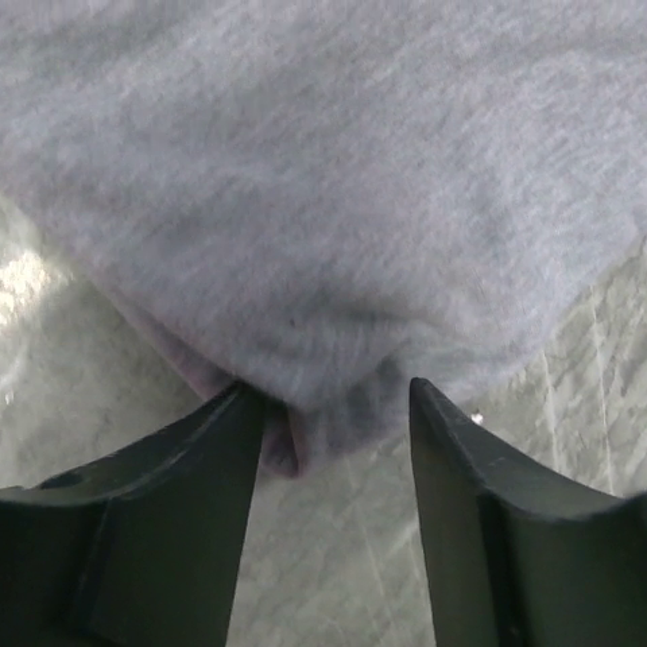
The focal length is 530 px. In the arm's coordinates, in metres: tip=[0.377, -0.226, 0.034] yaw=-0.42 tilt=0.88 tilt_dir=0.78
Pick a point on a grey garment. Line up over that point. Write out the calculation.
Grey garment: at (336, 198)
Spot straight below the gripper: (335, 389)
Offset right in the image ≈ -0.002 m
Offset up in the image ≈ 0.052 m
Image right, in the arm's axes = (cos(yaw), sin(yaw)) = (cos(-0.42), sin(-0.42)) = (0.913, -0.408)
Image up, in the arm's axes = (-sin(yaw), cos(yaw)) = (0.408, 0.913)
Move = offset right × image right + offset up × image up = -0.002 × (0.913, -0.408) + 0.052 × (0.408, 0.913) = (0.019, 0.048) m
Target = tip + move = (0.377, -0.226) + (0.019, 0.048) = (0.396, -0.178) m
Distance to move = √(0.019² + 0.048²) = 0.052 m
Lined up before moving (within 0.02 m)? 0.052 ≥ 0.02, so no
